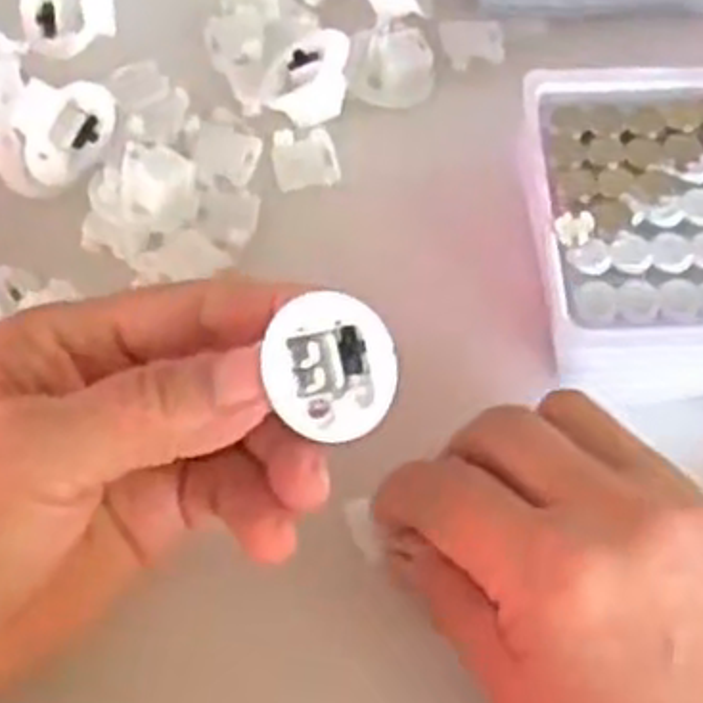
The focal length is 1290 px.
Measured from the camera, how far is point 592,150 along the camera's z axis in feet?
1.227

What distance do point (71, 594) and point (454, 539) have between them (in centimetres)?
9.5

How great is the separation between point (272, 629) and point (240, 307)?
87mm

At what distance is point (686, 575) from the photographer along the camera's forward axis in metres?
0.284

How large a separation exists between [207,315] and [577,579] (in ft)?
0.339

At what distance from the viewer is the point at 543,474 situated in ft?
0.996

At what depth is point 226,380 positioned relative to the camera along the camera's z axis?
28.6 centimetres

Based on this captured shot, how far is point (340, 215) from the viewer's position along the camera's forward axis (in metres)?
0.405

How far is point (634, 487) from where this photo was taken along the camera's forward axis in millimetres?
298

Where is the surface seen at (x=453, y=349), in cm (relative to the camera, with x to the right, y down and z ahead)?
(3.0, -0.1, 38.3)

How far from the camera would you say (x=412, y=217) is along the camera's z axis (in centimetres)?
40.6

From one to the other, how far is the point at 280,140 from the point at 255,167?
0.013 m

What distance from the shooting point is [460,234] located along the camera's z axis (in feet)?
1.323

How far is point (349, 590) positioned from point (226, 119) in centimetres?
16.6

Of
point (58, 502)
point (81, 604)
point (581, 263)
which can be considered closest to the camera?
point (58, 502)

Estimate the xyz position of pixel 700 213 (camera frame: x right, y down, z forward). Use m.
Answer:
(0.100, -0.040, 0.368)

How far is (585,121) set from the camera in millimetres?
380

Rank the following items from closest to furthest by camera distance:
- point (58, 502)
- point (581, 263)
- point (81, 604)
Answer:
point (58, 502) < point (81, 604) < point (581, 263)

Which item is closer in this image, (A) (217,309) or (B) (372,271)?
(A) (217,309)

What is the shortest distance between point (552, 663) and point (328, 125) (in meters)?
0.204

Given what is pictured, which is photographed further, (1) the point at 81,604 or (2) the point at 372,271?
(2) the point at 372,271

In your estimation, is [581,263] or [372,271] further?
[372,271]

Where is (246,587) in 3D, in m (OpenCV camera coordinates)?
(-0.027, 0.060, 0.331)
